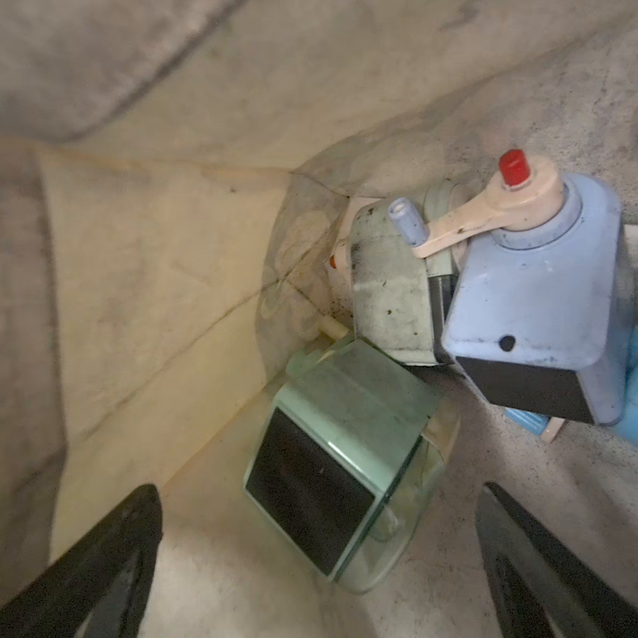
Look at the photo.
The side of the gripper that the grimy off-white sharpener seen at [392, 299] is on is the right.
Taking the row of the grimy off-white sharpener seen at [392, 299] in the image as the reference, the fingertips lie below it.
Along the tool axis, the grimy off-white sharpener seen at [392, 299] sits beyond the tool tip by 11 centimetres.
